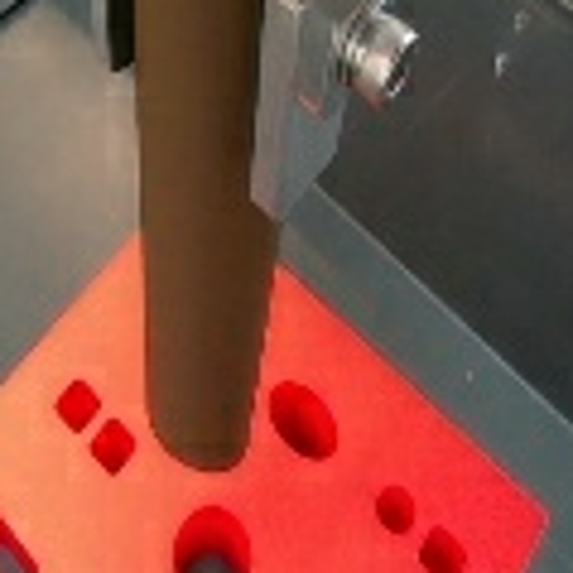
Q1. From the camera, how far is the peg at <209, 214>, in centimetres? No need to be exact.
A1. 16 cm

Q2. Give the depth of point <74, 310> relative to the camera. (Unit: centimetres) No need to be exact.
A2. 38 cm

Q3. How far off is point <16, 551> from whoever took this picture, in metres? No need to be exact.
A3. 0.35 m

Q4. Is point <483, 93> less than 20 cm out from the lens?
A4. nope

